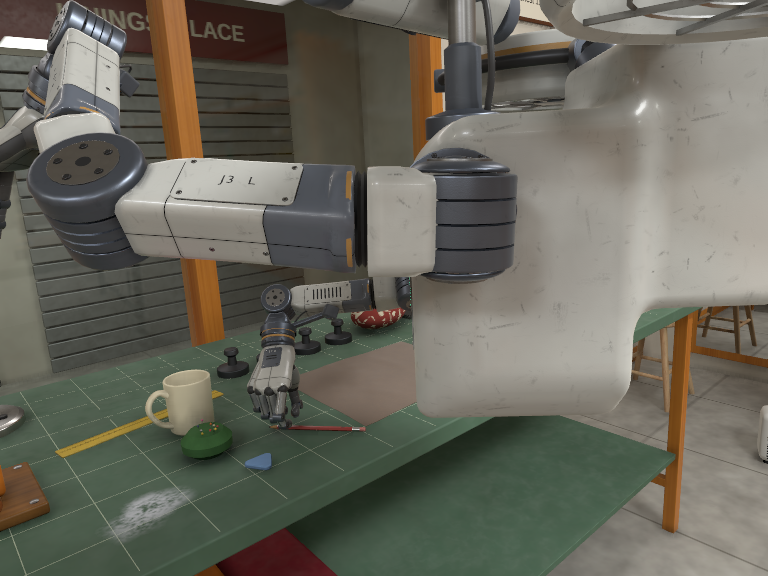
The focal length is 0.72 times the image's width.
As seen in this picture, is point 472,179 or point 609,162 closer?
point 472,179

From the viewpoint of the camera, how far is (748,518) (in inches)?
78.32

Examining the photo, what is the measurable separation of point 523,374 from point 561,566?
5.253 ft

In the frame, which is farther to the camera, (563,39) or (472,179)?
(563,39)

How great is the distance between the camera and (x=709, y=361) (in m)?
3.301

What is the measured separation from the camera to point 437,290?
1.673 ft

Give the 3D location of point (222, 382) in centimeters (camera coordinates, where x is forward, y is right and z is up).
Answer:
(122.5, -35.3, -20.7)

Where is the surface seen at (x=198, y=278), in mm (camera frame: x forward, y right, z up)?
(1570, -521, 27)

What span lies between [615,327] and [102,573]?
63.0 centimetres

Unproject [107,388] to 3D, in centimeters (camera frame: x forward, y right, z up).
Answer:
(122.6, -60.6, -22.0)

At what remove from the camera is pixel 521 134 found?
0.461 m

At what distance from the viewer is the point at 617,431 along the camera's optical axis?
2.656 meters

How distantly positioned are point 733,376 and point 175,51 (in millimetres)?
3295

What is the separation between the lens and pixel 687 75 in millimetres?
457

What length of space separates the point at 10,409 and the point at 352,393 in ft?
2.189

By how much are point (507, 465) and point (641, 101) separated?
5.233ft

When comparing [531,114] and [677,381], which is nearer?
[531,114]

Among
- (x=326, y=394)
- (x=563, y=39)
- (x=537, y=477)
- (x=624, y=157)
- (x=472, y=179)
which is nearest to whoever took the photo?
(x=472, y=179)

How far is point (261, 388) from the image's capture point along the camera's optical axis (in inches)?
36.67

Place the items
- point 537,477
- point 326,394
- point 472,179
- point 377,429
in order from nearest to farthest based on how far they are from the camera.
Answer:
1. point 472,179
2. point 377,429
3. point 326,394
4. point 537,477

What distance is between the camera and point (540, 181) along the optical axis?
46.8 centimetres

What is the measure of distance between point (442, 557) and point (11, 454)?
1013 mm

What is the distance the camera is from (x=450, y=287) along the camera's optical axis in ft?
1.641
